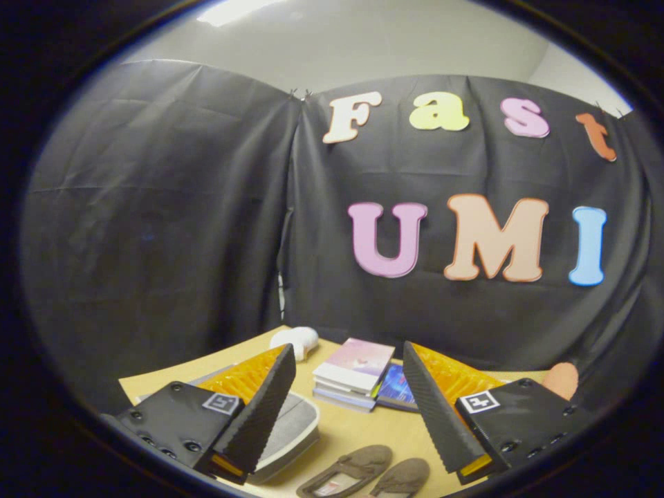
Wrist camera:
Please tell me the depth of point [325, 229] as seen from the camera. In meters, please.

That's 0.940 m.

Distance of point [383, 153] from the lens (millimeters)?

The camera is 757 mm from point [383, 153].

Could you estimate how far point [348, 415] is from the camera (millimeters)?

Maybe 397 mm.

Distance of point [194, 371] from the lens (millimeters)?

Looks like 535 mm.

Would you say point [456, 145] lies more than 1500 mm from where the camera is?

no

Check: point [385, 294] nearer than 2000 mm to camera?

yes

